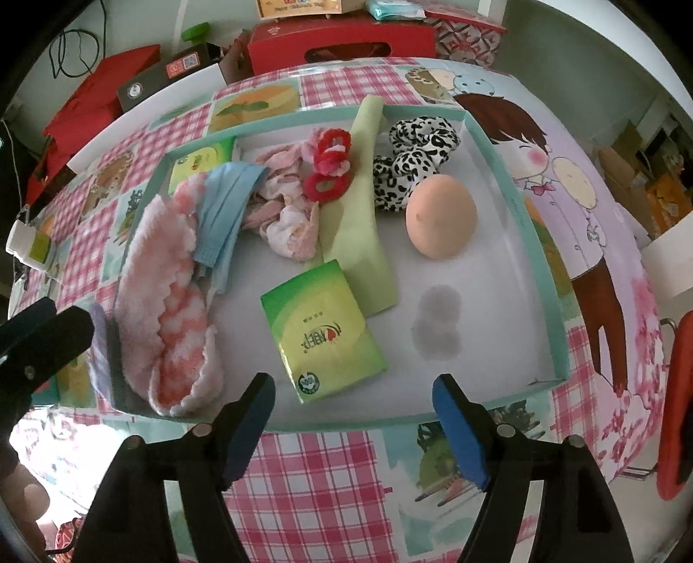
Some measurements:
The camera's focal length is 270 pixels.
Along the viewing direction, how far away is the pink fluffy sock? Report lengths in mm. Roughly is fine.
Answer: 127
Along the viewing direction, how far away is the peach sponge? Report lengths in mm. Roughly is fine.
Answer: 133
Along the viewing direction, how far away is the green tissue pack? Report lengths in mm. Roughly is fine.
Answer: 125
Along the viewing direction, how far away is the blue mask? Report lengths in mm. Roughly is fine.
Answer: 143
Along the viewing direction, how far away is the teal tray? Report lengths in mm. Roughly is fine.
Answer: 151
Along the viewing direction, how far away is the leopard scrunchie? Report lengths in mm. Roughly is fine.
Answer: 140
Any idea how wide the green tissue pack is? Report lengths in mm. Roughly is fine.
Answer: 45
